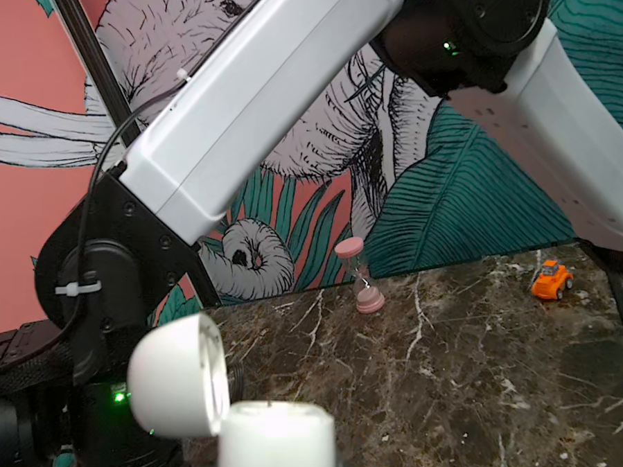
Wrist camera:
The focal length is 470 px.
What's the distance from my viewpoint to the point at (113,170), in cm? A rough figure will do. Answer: about 22 cm
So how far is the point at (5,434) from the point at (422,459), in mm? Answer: about 372 mm
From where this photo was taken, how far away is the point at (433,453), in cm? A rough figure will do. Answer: about 46 cm
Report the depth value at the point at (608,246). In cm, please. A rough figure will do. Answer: about 40 cm
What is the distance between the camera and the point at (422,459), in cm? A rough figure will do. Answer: about 46 cm
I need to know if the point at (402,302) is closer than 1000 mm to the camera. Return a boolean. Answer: true
